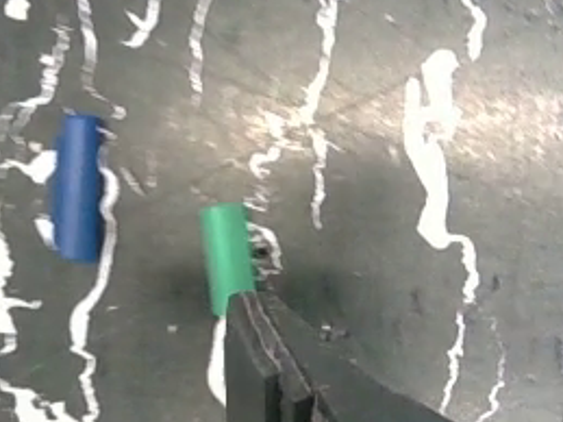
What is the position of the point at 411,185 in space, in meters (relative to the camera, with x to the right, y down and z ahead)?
(0.034, -0.007, 0.240)

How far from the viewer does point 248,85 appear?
24.1 cm

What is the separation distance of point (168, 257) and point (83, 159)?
0.037 meters

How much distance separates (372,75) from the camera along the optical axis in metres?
0.239

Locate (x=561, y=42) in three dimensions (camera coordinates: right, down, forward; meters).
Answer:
(0.072, -0.044, 0.236)

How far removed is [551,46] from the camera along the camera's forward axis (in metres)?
0.236

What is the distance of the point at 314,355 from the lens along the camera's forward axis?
0.111 m

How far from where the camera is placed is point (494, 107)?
0.237 metres

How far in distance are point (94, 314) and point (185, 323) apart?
2.7 cm

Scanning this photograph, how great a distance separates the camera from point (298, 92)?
240 mm

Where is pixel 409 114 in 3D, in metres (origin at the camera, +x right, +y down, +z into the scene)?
(0.034, -0.026, 0.239)

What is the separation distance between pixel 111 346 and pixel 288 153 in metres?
0.076

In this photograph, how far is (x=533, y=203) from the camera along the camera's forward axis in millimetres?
238

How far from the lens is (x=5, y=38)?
0.805 ft

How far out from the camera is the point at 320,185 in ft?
0.791

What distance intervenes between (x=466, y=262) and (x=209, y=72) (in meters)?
0.087

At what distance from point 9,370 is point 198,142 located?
89 mm
